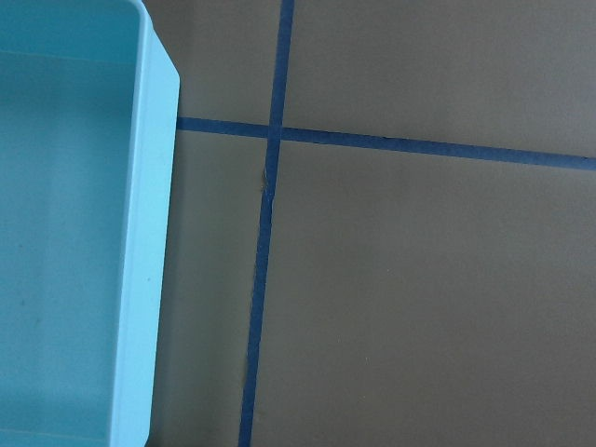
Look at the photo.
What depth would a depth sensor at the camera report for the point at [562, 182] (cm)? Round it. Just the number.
35
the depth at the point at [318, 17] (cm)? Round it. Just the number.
34
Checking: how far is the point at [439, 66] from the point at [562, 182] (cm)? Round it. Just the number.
14
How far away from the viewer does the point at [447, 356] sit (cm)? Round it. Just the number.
35
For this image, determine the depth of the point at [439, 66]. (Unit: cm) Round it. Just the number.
34
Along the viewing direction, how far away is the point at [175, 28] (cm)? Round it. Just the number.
34
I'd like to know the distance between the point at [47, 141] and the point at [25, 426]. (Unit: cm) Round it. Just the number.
23
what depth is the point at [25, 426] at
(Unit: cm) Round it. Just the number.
35
